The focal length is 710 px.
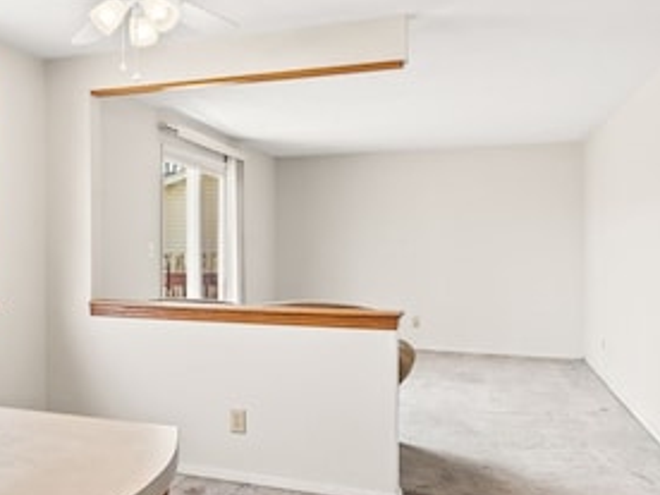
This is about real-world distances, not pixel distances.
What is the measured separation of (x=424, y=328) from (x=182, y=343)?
4903 millimetres

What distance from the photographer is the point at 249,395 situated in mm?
3551

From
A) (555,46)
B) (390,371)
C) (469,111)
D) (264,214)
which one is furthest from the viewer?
(264,214)

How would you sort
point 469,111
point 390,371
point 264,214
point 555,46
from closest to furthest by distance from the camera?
point 390,371, point 555,46, point 469,111, point 264,214

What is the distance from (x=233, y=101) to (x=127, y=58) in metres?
1.46

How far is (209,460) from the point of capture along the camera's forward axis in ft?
11.8

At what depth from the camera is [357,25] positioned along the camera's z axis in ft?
11.5

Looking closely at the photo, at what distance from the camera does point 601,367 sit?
6821mm

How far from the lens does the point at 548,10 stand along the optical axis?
3.55 meters

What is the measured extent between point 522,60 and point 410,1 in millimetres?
1401

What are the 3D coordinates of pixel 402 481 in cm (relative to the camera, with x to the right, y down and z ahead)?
(33, 118, 372)

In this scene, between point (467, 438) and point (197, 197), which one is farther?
point (197, 197)

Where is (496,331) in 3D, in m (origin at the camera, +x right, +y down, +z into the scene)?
(1.66, 0.89, 8.10)

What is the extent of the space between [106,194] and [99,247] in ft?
2.08

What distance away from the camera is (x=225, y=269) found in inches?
277

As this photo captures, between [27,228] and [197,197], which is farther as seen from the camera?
[197,197]

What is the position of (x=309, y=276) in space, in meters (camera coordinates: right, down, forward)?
(-0.30, 0.34, 8.48)

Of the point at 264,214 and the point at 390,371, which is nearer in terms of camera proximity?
the point at 390,371

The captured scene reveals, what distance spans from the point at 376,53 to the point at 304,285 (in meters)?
5.20

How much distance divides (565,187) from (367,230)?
6.63 ft

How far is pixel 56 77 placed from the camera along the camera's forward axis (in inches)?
149

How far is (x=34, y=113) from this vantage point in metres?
3.69

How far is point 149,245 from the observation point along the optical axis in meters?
4.96
